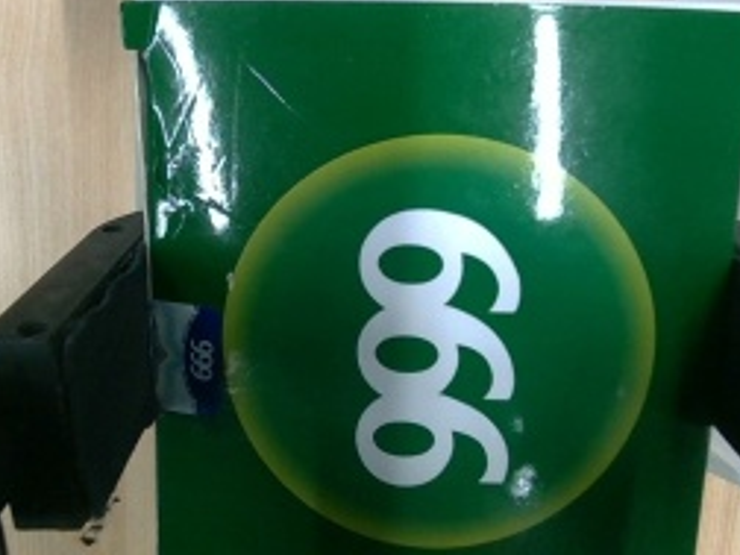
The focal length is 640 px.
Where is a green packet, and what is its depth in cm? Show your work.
Position in the image: (444, 168)
Edges: (154, 276), (723, 276)
Span in pixels = 723 - 154 = 569 px
True span ≈ 7.2 cm
Depth = focal length * true span / span in pixels = 640 * 7.2 / 569 = 8.1 cm
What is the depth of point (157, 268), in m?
0.08
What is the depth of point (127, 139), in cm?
23.3
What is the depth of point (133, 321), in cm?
7.9
